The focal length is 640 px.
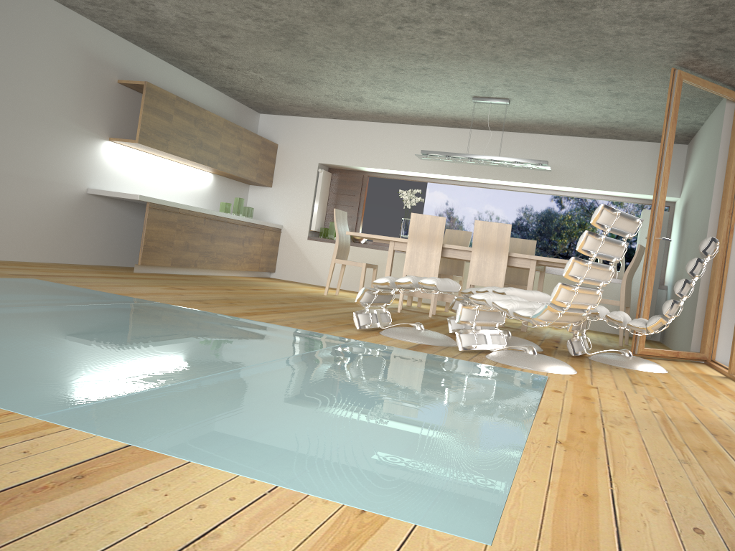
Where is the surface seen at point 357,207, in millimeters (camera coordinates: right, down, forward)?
(-145, -732, 9549)

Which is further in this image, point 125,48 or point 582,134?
point 582,134

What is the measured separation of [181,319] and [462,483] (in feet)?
8.11

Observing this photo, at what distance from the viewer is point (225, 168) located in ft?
27.3

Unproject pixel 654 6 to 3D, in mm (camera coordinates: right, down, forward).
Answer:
(1923, -1680, 4267)

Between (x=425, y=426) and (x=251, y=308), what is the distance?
2936mm

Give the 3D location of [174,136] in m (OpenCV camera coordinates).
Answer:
(-2.20, -1.36, 7.24)

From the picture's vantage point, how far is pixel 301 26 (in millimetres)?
5636

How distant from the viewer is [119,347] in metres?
2.55

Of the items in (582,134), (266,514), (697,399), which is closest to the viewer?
(266,514)

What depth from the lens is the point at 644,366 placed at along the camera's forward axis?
4.42 meters

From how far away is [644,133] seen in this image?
761 cm

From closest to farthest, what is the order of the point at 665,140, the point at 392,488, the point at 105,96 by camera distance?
the point at 392,488
the point at 665,140
the point at 105,96

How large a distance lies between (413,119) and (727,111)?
399 cm

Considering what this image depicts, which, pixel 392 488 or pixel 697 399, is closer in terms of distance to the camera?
pixel 392 488

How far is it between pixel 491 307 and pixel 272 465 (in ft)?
8.62

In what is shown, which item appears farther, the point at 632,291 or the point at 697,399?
the point at 632,291

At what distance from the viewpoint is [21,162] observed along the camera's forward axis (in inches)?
229

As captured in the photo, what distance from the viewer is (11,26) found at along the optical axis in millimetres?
5520

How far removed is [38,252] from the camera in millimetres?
6127

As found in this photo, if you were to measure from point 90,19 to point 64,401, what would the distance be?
18.7 feet

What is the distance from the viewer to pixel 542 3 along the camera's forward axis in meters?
4.47

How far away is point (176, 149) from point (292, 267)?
2.76 meters
